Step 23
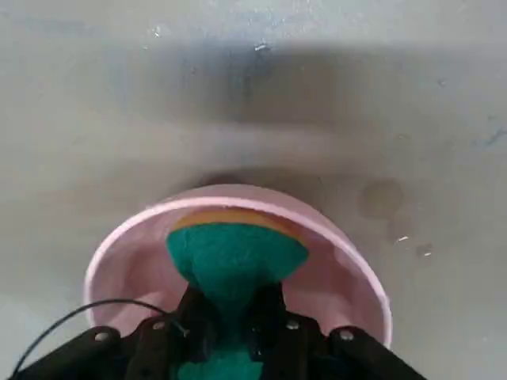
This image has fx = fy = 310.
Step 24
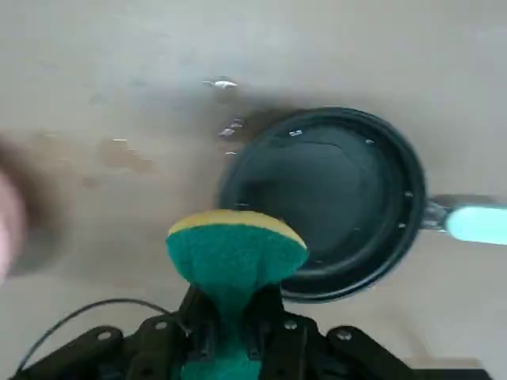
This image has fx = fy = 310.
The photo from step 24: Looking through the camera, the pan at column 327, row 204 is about 10.3 inches away.
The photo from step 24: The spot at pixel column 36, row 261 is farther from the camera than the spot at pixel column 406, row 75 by 1.5 inches.
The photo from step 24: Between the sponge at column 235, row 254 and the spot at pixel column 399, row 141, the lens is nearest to the sponge at column 235, row 254.
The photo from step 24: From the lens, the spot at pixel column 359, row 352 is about 3.6 inches away.
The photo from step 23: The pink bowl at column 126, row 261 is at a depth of 5.7 inches.
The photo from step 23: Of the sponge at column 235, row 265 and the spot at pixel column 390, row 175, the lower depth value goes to the sponge at column 235, row 265.
